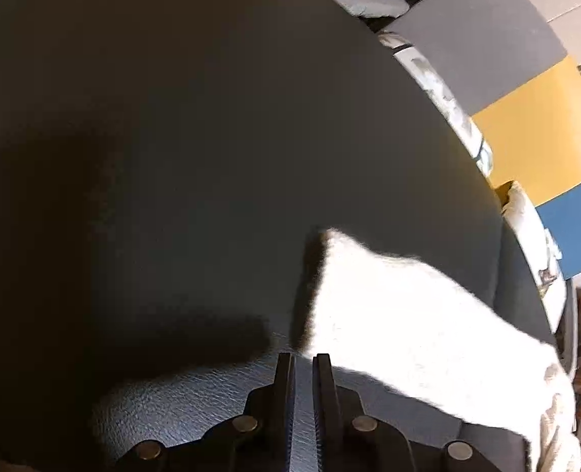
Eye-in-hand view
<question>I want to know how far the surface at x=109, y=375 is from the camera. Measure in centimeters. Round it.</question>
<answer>11 cm.</answer>
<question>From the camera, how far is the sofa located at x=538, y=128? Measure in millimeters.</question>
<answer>681 mm.</answer>
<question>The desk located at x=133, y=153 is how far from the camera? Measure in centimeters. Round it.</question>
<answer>15 cm.</answer>
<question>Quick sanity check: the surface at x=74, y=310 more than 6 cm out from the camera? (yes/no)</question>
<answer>Yes.</answer>
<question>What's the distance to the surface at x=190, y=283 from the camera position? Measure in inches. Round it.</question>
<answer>6 in.</answer>
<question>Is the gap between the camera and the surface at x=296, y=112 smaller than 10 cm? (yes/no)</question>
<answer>No.</answer>
